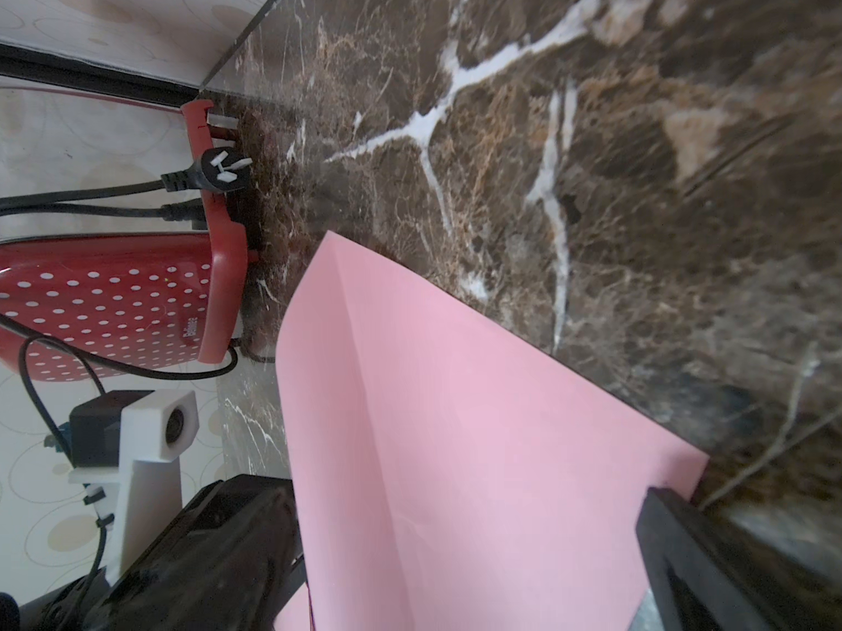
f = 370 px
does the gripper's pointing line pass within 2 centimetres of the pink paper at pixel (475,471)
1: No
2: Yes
1

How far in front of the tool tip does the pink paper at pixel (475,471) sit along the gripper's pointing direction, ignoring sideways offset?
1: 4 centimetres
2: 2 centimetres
1

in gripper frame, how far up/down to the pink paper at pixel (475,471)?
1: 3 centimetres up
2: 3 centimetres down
2

